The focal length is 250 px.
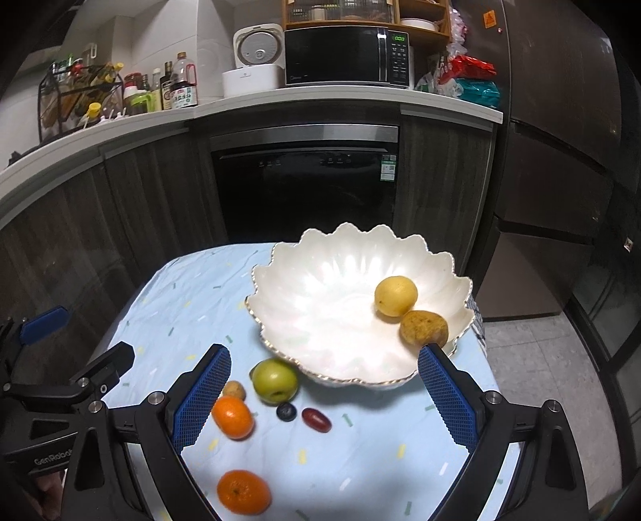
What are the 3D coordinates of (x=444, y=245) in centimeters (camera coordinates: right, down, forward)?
(44.9, -11.0, 83.7)

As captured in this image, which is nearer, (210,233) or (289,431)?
(289,431)

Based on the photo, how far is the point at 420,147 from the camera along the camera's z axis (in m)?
0.63

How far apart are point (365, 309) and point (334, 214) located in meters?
0.52

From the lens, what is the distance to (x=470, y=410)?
6.1 cm

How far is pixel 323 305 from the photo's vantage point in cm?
35.3

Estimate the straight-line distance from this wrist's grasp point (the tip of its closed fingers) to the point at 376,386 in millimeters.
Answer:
97

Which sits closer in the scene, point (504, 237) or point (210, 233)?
point (504, 237)

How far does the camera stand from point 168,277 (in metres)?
0.41

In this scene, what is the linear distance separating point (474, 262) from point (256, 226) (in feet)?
2.72

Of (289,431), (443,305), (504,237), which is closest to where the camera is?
(289,431)

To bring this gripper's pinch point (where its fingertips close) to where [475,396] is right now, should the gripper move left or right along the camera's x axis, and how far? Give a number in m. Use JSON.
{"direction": "right", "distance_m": 0.051}

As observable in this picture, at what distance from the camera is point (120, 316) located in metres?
0.40

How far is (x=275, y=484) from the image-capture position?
16.6 centimetres

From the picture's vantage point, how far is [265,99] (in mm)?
548

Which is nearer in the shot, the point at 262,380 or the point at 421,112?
the point at 262,380

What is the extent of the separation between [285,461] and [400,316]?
0.763 ft

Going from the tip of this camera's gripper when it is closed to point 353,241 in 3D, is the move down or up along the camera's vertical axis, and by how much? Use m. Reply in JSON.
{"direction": "up", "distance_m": 0.093}

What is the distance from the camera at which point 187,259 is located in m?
0.46

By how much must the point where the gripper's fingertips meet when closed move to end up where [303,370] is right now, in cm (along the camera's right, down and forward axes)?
(-2.0, 4.9, 7.9)

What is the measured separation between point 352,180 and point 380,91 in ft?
0.96

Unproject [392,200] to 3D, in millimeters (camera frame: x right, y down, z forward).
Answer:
(221, -241, 752)

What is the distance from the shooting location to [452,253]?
852 millimetres

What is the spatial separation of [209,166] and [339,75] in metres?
0.55

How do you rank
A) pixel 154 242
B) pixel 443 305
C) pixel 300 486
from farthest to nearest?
pixel 154 242 → pixel 443 305 → pixel 300 486

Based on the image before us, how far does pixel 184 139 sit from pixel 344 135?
489 mm

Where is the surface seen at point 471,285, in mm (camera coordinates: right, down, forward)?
(187, 13, 273)
